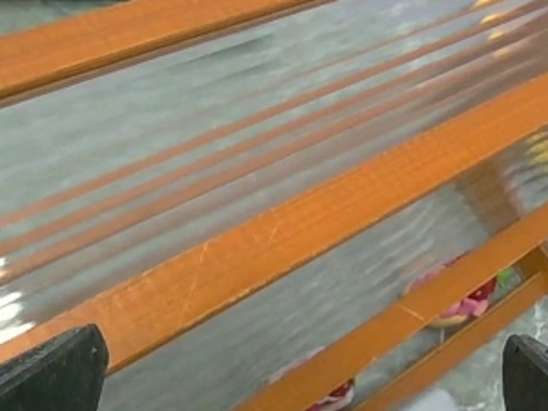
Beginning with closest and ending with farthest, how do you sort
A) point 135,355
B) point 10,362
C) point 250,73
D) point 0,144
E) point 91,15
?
point 10,362, point 135,355, point 0,144, point 91,15, point 250,73

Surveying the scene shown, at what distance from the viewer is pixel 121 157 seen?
0.767 ft

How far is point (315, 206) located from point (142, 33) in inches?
3.14

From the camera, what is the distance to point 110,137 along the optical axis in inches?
9.21

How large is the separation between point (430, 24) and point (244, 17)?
3.52 inches

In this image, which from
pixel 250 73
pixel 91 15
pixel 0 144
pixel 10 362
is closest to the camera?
pixel 10 362

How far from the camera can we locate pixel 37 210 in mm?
218

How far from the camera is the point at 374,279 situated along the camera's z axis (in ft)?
1.87

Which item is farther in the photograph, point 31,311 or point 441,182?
point 441,182

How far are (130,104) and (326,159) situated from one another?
71 mm

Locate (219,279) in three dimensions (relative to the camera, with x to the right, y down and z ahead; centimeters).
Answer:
(-1.6, 2.2, 20.8)

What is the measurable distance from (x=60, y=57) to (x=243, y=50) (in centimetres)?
6.4

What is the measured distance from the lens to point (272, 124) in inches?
10.17

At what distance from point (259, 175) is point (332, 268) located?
324mm

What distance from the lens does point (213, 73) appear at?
0.831ft

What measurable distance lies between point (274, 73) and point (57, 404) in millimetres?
165

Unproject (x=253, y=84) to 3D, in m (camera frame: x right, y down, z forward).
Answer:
(-0.007, -0.043, 0.260)

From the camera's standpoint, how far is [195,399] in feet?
1.58

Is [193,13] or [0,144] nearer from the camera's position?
[0,144]

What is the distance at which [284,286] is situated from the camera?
1.780 feet

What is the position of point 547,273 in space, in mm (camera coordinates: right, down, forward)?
(234, 58, 593)

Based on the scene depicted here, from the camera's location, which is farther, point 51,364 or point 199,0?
point 199,0

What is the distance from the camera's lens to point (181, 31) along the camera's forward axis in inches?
9.68
